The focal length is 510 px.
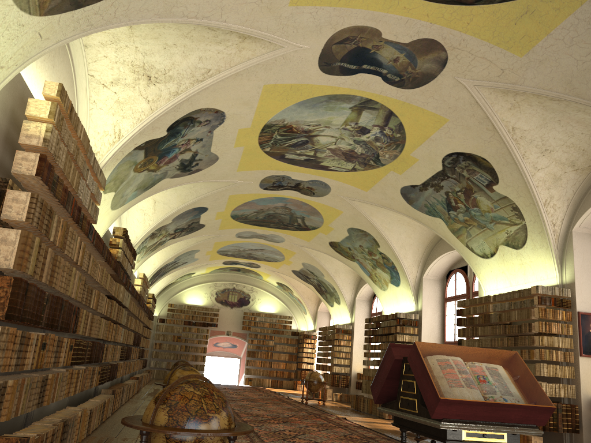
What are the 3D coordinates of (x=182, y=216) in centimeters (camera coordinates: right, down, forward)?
(-412, -57, 1867)

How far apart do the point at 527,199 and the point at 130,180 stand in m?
9.49

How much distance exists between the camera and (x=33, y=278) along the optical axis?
254 inches

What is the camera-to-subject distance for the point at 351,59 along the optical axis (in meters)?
10.00

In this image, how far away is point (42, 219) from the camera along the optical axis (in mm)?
6371

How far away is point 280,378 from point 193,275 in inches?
363

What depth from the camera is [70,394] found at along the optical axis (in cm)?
956

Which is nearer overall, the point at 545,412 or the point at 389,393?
the point at 545,412

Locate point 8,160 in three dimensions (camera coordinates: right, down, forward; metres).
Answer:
(-3.78, -0.94, 6.74)

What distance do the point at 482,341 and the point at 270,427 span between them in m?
5.98

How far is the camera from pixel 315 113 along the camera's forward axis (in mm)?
12245

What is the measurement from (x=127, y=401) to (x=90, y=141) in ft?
32.3

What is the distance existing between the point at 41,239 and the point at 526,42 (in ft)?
27.1

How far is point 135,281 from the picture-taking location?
2120 centimetres

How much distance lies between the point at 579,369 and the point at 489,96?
637cm

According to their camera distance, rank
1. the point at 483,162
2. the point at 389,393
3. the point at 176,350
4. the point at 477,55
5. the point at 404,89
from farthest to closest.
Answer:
the point at 176,350, the point at 483,162, the point at 404,89, the point at 477,55, the point at 389,393

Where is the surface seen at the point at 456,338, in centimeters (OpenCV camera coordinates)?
(577, 385, 1836)

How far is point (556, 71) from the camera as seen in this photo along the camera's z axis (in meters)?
9.00

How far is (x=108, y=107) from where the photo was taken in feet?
32.5

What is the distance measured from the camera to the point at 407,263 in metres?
19.5

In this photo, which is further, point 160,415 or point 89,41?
point 89,41

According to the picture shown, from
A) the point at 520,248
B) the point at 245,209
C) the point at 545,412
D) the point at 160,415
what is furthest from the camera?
the point at 245,209

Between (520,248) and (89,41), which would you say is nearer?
(89,41)
